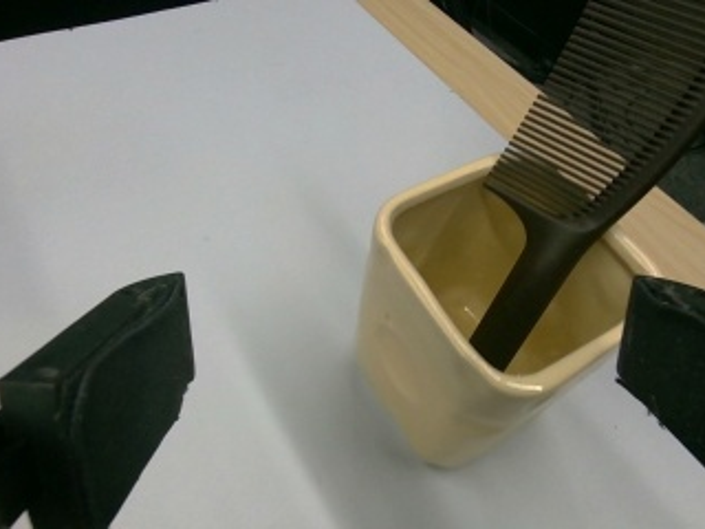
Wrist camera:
<question>i need the depth for the spot at x=197, y=203
Measure in metres. Answer in a sentence.</question>
<answer>The camera is 0.302 metres from the spot at x=197, y=203.</answer>
<question>how far is the matt dark plastic comb @ x=604, y=144 from the spot at x=197, y=203 in real life
Measure in metres. Answer in a sentence.</question>
<answer>It comes to 0.234 metres.</answer>
<question>Distance between the spot at x=452, y=452 and the spot at x=496, y=102 please
Measure in metres. Tell me briefly.</question>
<answer>approx 0.301 metres</answer>
